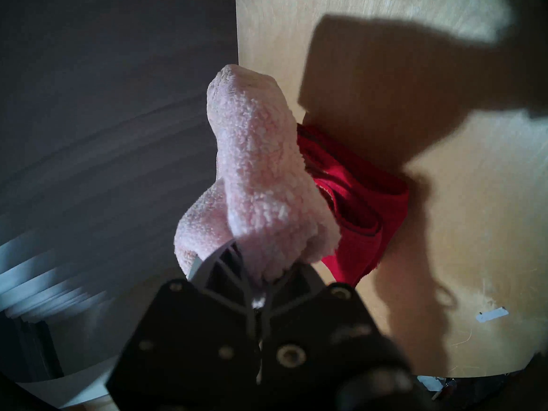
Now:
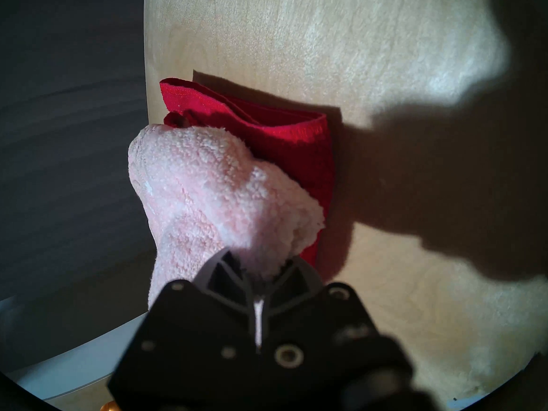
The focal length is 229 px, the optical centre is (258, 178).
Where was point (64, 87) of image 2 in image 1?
[151, 109]
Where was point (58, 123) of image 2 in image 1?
[149, 139]
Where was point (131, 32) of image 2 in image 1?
[200, 54]
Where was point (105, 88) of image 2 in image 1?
[185, 105]
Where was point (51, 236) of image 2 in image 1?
[145, 232]
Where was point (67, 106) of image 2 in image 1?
[155, 124]
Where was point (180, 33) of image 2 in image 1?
[279, 86]
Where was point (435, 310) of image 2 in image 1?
[453, 247]
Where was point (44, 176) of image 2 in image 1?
[140, 183]
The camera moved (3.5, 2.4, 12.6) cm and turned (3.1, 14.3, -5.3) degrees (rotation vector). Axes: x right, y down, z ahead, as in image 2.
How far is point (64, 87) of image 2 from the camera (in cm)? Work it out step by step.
Match in image 1: (151, 109)
Lens distortion: too large to triangulate
Estimated depth: about 70.0 cm
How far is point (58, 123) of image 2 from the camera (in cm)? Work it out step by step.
Match in image 1: (149, 139)
Lens distortion: too large to triangulate
Estimated depth: about 77.0 cm
